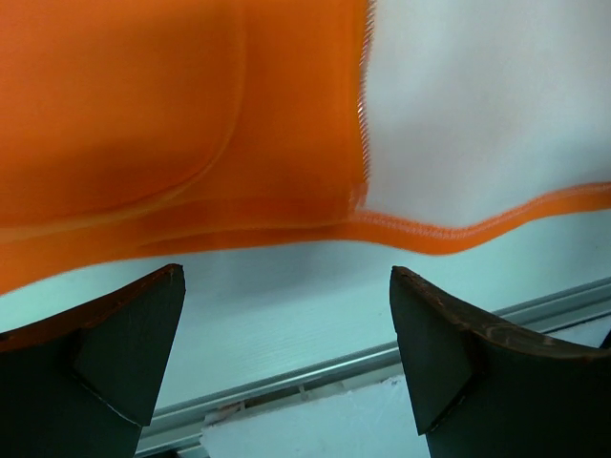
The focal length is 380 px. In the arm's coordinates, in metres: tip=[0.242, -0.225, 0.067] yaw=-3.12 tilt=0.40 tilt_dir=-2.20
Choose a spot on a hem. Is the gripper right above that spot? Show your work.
Hem: at (286, 234)
Going straight down, the gripper lands at: (265, 218)
Gap right in the image ≈ 0.011 m
Gap up in the image ≈ -0.013 m
Image right, in the arm's axes = (cos(yaw), sin(yaw)) = (cos(-3.12), sin(-3.12)) = (-1.000, -0.022)
Image up, in the arm's axes = (-sin(yaw), cos(yaw)) = (0.022, -1.000)
Move = gap right × image right + gap up × image up = 0.011 × (-1.000, -0.022) + (-0.013) × (0.022, -1.000) = (-0.011, 0.013) m
New position = tip + move = (0.242, -0.225) + (-0.011, 0.013) = (0.231, -0.212) m
Length of the move = √((-0.011)² + 0.013²) = 0.017 m
Lined up (within 0.02 m)? 0.017 < 0.02, so yes
